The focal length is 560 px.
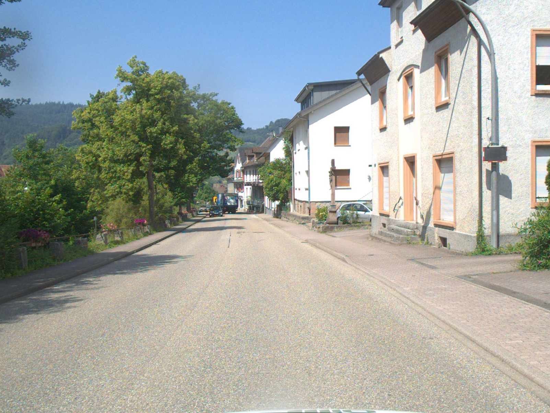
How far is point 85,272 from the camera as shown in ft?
48.3

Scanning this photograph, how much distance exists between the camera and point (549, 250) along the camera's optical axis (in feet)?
37.2

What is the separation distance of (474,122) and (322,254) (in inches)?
245

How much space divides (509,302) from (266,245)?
573 inches

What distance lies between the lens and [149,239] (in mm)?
27664

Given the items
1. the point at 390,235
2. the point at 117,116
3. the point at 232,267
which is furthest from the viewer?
the point at 117,116

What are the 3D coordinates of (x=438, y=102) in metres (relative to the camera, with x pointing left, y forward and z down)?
(-5.33, 17.86, -3.25)

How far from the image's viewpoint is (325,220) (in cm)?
3249

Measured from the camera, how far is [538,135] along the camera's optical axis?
15447 mm

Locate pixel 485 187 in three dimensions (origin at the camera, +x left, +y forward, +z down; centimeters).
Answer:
(-594, 1539, -52)

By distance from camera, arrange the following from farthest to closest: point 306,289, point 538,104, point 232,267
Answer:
point 538,104 > point 232,267 > point 306,289

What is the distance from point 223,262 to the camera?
15.5 m

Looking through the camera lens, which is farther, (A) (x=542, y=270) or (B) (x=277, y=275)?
(B) (x=277, y=275)

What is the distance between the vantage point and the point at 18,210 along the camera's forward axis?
64.2 ft

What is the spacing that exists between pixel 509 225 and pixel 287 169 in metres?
42.0

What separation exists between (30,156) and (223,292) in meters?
47.0

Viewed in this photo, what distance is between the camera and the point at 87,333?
715cm

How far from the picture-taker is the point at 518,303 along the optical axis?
26.7 ft

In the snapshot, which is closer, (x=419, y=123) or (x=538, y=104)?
(x=538, y=104)

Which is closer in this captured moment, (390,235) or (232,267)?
(232,267)

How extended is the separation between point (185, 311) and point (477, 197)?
10156 mm

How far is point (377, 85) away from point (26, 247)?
16666 millimetres

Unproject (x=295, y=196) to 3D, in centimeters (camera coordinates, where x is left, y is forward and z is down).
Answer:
(-187, 4995, -85)
